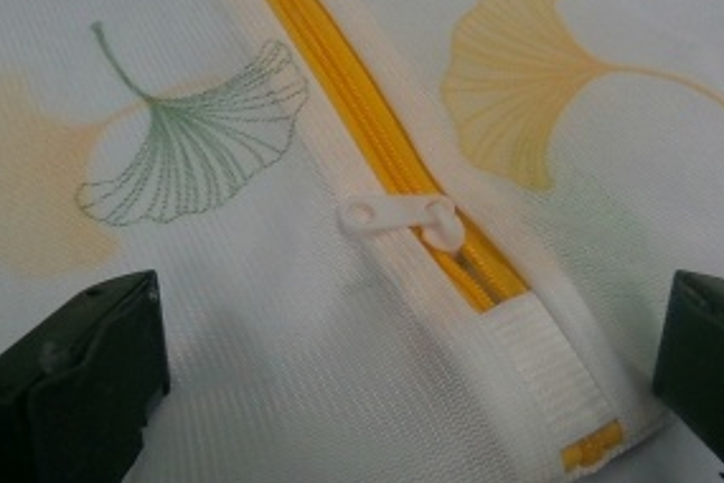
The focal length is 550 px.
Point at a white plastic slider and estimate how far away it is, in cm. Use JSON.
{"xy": [402, 217], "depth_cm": 10.9}
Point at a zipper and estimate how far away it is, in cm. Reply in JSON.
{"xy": [359, 102], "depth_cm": 12.2}
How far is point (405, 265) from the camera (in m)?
0.10
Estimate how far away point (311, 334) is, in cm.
10.3
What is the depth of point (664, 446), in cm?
8.6
